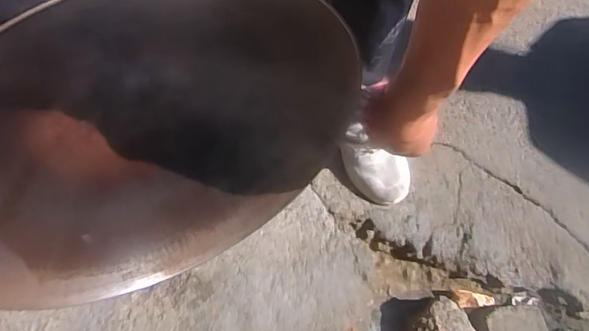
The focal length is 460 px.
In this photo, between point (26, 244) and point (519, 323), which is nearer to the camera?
point (26, 244)

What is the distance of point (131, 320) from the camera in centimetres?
69.5

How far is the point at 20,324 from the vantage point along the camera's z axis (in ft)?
2.253

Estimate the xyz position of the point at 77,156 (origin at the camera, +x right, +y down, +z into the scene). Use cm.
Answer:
(-25.5, -1.1, 52.3)

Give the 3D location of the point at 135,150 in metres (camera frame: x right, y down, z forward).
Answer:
(-0.186, -0.018, 0.526)

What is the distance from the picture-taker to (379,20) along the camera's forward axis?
1.918 feet

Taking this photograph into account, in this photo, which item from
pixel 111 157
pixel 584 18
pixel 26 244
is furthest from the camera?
pixel 584 18

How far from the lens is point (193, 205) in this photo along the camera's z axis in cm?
62.9

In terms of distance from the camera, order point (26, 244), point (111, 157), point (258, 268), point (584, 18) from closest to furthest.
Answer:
point (26, 244), point (111, 157), point (258, 268), point (584, 18)

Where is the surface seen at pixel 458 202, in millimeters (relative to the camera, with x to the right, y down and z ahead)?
(284, 64, 831)

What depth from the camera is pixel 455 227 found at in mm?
804

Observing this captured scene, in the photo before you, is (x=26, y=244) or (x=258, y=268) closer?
(x=26, y=244)

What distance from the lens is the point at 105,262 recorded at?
1.866 feet

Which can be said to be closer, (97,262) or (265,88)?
(265,88)

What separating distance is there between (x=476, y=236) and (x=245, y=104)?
50.4 cm

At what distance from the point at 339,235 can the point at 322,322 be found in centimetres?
14.5

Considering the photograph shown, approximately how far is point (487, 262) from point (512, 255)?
0.144 ft

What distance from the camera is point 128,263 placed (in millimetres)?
589

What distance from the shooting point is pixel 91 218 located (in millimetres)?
550

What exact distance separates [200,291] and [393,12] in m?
0.499

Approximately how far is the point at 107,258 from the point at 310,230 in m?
0.342

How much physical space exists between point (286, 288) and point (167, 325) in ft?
0.633

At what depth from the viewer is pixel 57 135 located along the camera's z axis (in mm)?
497
